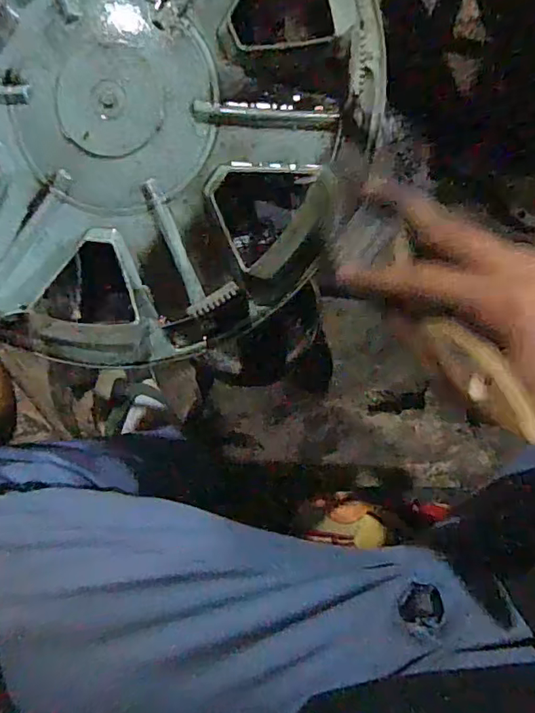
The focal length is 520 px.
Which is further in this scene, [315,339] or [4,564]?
[315,339]

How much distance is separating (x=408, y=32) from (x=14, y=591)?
0.876 m

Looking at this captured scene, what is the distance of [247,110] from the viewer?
364 millimetres

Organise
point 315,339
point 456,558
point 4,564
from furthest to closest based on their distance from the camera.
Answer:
point 315,339 → point 456,558 → point 4,564

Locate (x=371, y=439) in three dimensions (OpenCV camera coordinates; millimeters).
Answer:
(147, 122, 764)

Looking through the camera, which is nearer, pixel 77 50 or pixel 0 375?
pixel 77 50

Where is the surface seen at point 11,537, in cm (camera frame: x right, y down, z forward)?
(-17.8, 12.5, 35.1)

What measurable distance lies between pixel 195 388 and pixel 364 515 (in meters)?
0.340

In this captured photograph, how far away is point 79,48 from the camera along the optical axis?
1.173ft

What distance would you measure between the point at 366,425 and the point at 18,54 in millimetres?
600

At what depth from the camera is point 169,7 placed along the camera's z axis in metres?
0.352

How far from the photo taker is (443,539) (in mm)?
409

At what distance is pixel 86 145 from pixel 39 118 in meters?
0.037

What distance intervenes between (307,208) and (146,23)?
0.544 feet

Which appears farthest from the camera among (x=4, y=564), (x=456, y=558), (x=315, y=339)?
(x=315, y=339)

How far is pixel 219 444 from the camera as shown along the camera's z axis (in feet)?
2.562

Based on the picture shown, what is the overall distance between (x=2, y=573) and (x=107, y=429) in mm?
431

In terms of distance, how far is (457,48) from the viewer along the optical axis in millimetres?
776

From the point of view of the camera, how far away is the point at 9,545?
347 mm

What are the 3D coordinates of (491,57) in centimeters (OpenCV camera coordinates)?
(30.6, -41.3, 75.3)

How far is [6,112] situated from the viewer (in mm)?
361

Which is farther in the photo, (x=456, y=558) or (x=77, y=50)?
(x=456, y=558)

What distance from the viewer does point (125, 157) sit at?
1.203 feet
